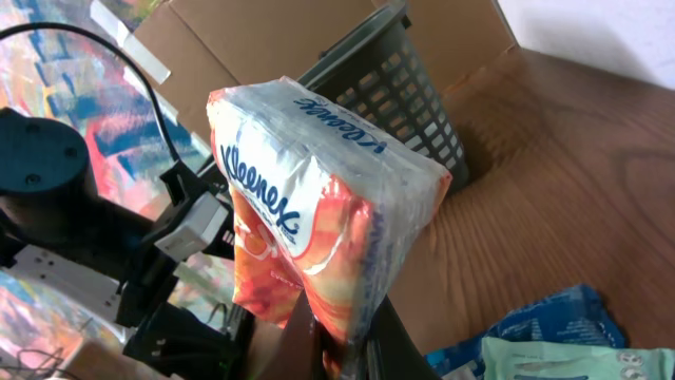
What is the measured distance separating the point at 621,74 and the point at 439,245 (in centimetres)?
37.6

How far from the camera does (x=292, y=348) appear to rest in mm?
62

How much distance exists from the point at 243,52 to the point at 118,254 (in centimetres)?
74.6

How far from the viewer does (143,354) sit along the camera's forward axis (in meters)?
0.260

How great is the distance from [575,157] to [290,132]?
49.0 centimetres

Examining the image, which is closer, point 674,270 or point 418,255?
point 674,270

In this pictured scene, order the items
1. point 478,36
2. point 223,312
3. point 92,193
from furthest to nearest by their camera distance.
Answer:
point 478,36 → point 223,312 → point 92,193

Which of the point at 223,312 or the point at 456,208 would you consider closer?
the point at 456,208

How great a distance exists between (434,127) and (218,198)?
13.41 inches

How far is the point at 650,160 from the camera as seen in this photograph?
14.68 inches

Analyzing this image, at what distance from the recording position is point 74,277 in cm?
46.6

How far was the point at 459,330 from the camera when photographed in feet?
1.211

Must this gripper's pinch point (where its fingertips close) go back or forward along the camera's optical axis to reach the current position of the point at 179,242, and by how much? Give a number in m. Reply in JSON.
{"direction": "forward", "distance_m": 0.152}

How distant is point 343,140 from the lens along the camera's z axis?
0.264ft

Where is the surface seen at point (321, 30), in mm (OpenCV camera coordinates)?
(-33, -399, 858)

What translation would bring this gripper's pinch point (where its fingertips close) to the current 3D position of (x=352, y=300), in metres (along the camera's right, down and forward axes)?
(0.004, -0.012, -0.026)

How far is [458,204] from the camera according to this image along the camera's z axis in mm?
526

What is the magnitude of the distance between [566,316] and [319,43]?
2.600ft

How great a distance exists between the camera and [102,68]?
91.0 cm

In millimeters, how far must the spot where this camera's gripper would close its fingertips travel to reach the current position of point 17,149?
238

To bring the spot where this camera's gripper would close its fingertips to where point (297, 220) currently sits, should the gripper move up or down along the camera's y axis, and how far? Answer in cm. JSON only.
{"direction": "up", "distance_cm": 2.8}

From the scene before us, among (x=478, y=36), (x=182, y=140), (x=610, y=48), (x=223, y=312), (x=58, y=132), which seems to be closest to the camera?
(x=58, y=132)

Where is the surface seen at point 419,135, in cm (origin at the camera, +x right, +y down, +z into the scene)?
(12.2, -7.6, 49.1)

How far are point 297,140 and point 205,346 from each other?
0.841 feet

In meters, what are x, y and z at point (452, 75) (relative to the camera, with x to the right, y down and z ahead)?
(0.298, -0.285, 0.858)

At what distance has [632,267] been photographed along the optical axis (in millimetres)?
306

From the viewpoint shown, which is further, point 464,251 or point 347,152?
point 464,251
